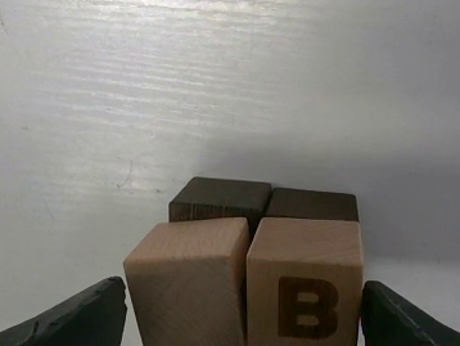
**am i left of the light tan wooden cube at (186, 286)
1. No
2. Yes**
1

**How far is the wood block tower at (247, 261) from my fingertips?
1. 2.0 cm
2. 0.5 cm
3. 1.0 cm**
1

